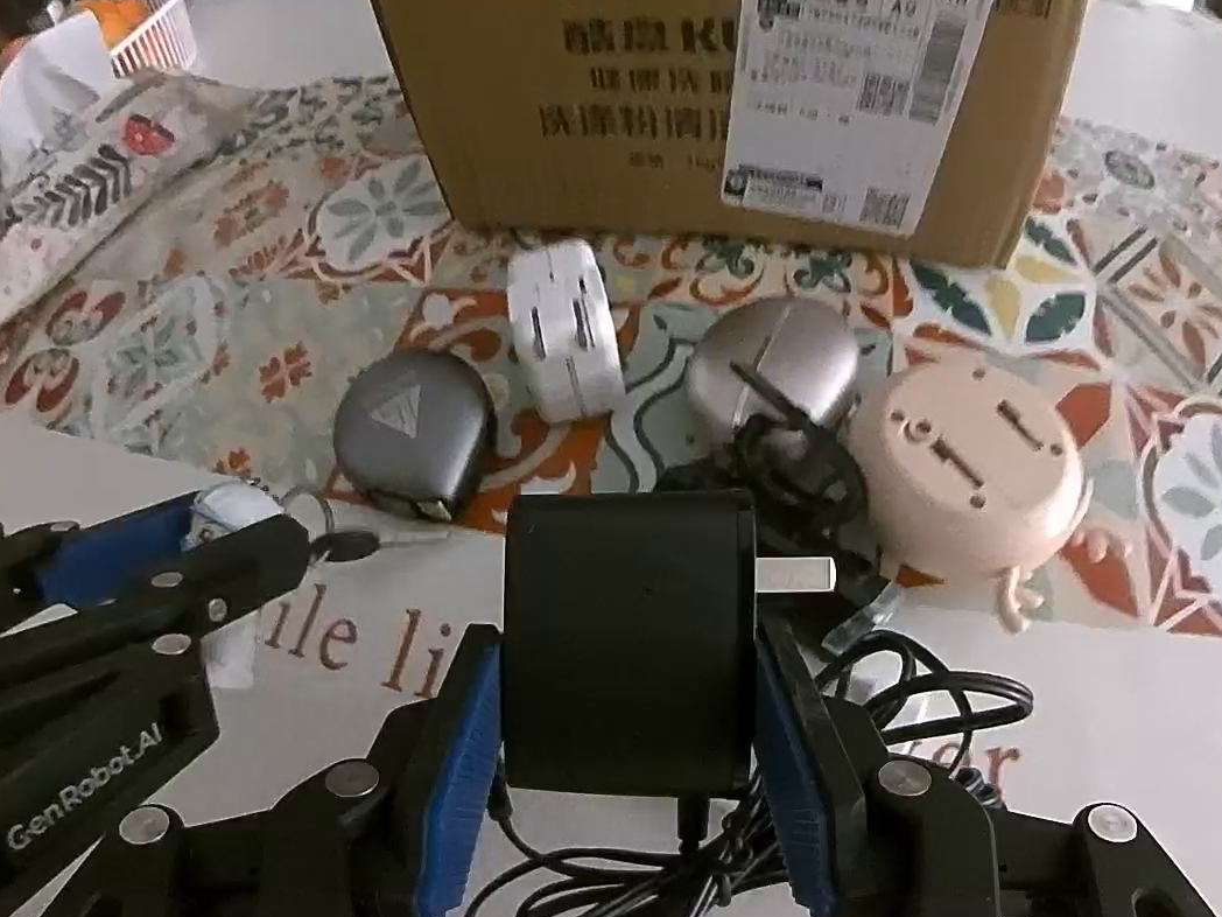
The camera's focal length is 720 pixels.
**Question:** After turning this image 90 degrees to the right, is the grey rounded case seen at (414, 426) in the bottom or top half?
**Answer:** Top

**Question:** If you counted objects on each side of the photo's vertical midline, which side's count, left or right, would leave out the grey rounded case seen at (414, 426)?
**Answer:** Right

